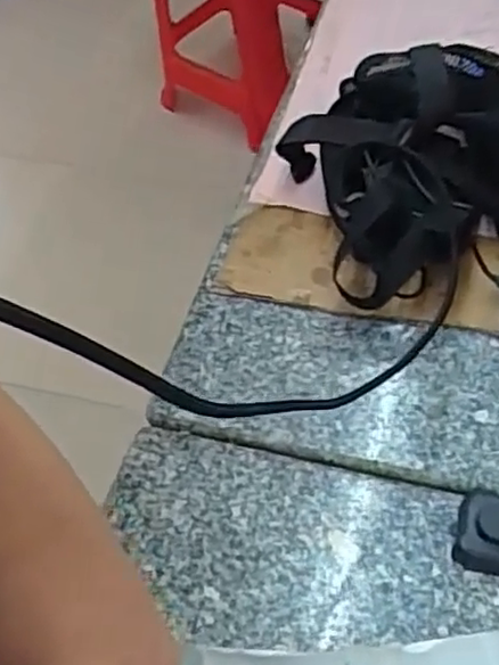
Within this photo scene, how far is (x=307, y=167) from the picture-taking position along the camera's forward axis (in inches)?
27.32

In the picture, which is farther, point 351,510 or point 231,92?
point 231,92

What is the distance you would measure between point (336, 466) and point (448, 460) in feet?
0.263

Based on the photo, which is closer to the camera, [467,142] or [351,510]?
[351,510]

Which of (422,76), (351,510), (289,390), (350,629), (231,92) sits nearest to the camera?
(350,629)

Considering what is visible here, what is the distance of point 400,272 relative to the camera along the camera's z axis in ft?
1.839

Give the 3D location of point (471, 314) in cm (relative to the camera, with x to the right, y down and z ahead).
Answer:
(17.9, -1.4, 59.4)

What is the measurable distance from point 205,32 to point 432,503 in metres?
2.079

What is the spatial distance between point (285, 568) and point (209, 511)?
68mm

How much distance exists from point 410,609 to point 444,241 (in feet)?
0.841

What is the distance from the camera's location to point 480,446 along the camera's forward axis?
0.529m

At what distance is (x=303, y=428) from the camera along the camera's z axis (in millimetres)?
553

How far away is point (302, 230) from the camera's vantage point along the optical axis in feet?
2.189

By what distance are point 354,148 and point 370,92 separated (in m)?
0.066

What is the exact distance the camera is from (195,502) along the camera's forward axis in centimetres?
53.1

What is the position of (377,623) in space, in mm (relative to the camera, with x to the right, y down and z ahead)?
(82, 185, 467)

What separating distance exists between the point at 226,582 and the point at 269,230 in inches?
12.37

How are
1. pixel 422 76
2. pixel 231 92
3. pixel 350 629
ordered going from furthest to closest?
pixel 231 92 > pixel 422 76 > pixel 350 629

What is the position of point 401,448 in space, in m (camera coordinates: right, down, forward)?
(0.110, 0.084, 0.535)

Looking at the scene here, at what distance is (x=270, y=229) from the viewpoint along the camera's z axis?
67.3 cm

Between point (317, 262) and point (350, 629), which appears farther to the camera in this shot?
point (317, 262)

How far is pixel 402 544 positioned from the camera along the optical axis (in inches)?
19.52

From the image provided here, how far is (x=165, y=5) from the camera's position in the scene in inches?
75.92
